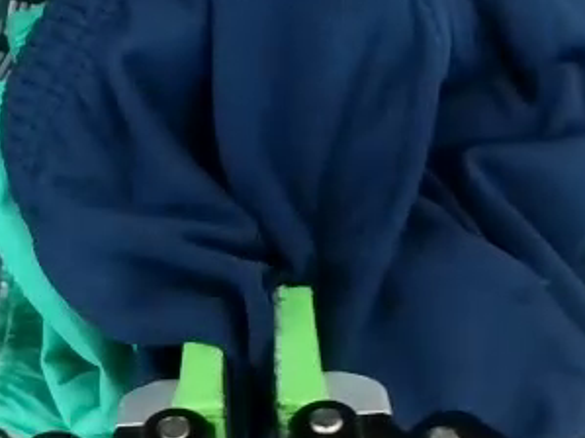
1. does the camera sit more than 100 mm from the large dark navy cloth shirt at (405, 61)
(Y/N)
Y.
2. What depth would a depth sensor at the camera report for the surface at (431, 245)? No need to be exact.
159 mm.
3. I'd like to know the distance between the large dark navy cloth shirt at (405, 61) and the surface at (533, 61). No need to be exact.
53 mm.
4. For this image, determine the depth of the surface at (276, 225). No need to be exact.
140 mm.
